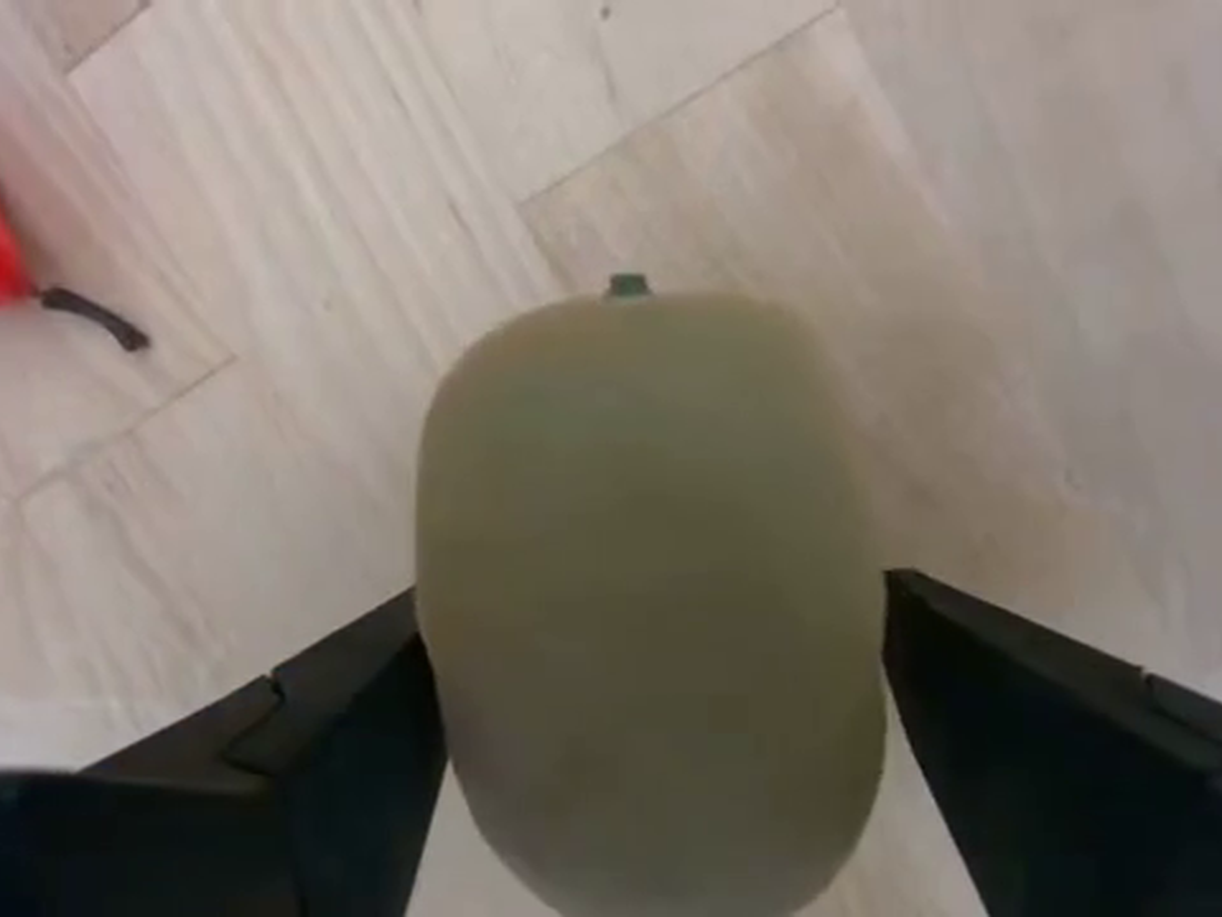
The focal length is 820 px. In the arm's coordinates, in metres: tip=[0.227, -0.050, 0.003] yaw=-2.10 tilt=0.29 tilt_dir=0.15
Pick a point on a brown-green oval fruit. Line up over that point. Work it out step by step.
Brown-green oval fruit: at (647, 587)
Where the gripper would land: (667, 602)
Gap right in the image: about 0.001 m
Gap up in the image: about 0.011 m
Image right, in the arm's axes = (cos(yaw), sin(yaw)) = (cos(-2.10), sin(-2.10)) = (-0.505, -0.863)
Image up, in the arm's axes = (-sin(yaw), cos(yaw)) = (0.863, -0.505)
Move = gap right * image right + gap up * image up = 0.001 * (-0.505, -0.863) + 0.011 * (0.863, -0.505) = (0.009, -0.006) m
Goal = tip + move = (0.227, -0.050) + (0.009, -0.006) = (0.236, -0.056) m
Distance to move = sqrt(0.009^2 + (-0.006)^2) = 0.011 m
Already lined up (within 0.02 m)? 0.011 < 0.02, so yes
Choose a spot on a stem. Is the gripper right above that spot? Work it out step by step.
Stem: at (92, 314)
Where the gripper would land: (667, 602)
Gap right in the image: about -0.088 m
Gap up in the image: about 0.038 m
Image right, in the arm's axes = (cos(yaw), sin(yaw)) = (cos(-2.10), sin(-2.10)) = (-0.505, -0.863)
Image up, in the arm's axes = (-sin(yaw), cos(yaw)) = (0.863, -0.505)
Move = gap right * image right + gap up * image up = -0.088 * (-0.505, -0.863) + 0.038 * (0.863, -0.505) = (0.077, 0.057) m
Goal = tip + move = (0.227, -0.050) + (0.077, 0.057) = (0.304, 0.007) m
Distance to move = sqrt(0.077^2 + 0.057^2) = 0.096 m
Lined up (within 0.02 m)? 0.096 >= 0.02, so no
